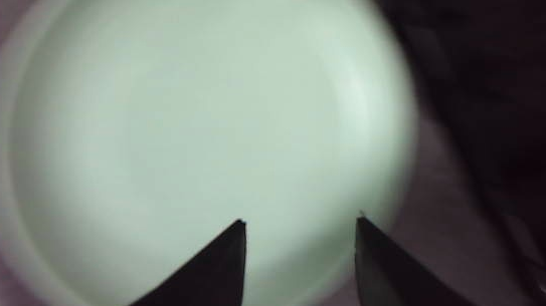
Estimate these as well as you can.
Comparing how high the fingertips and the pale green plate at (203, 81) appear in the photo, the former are lower.
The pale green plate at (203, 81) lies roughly 157 mm from the fingertips.
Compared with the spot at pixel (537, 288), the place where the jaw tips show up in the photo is higher.
